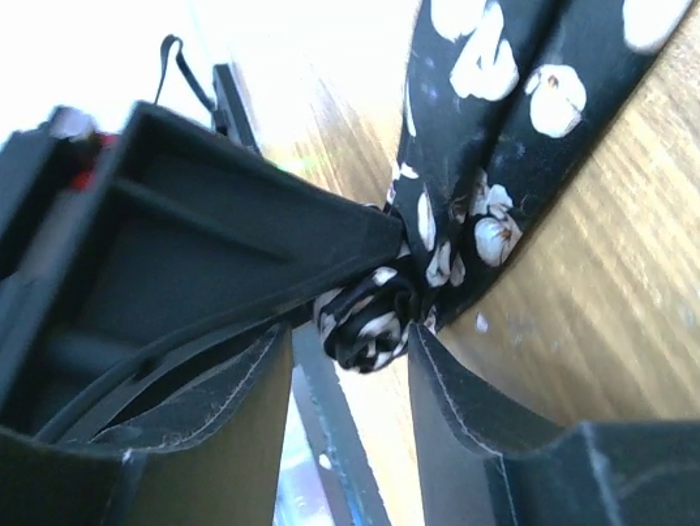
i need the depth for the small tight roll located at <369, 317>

about 14.3 centimeters

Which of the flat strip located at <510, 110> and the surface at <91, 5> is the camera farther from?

the surface at <91, 5>

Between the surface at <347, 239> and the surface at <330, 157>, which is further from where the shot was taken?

the surface at <330, 157>

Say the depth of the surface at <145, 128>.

about 13.3 centimeters

